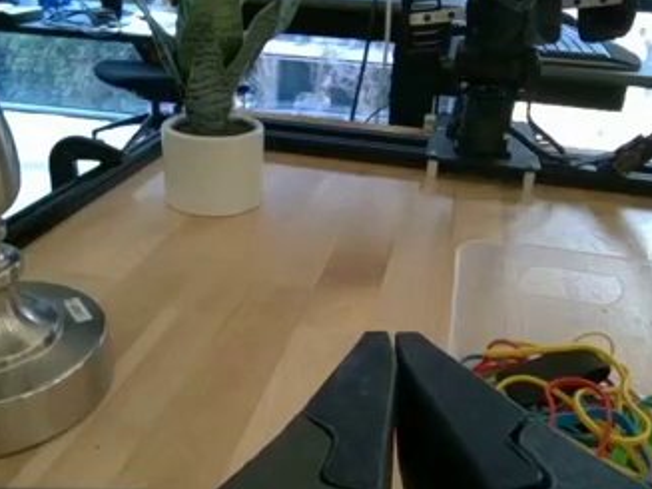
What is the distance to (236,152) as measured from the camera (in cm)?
58.0

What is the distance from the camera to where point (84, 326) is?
0.362 m

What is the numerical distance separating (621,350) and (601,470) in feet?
1.353

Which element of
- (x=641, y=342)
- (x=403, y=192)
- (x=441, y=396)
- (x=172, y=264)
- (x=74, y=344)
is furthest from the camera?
(x=403, y=192)

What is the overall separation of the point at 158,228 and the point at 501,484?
529 mm

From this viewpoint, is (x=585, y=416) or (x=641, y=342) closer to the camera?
(x=585, y=416)

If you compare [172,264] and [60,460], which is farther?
[172,264]

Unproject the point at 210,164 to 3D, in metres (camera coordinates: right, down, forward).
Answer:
(-0.103, -0.071, 0.576)

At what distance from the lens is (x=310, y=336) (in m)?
0.428

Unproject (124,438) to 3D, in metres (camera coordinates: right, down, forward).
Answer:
(-0.105, 0.100, 0.331)

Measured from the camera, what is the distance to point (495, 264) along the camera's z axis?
0.543 meters

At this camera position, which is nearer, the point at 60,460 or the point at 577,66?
the point at 60,460

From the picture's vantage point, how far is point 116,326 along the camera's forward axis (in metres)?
0.422

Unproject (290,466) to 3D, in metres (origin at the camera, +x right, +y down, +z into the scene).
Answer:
(-0.004, 0.022, 0.063)

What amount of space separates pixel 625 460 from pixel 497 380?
0.079 metres

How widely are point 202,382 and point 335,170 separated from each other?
1.316ft

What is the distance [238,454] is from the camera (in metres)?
0.326

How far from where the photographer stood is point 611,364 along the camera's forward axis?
34.8 centimetres

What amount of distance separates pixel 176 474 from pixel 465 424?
0.883ft

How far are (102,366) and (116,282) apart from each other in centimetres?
12.7

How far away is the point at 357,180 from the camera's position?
71.0 centimetres

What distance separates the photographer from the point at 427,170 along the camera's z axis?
2.436 ft

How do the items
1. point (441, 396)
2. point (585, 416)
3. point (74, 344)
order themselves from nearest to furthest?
point (441, 396) < point (585, 416) < point (74, 344)
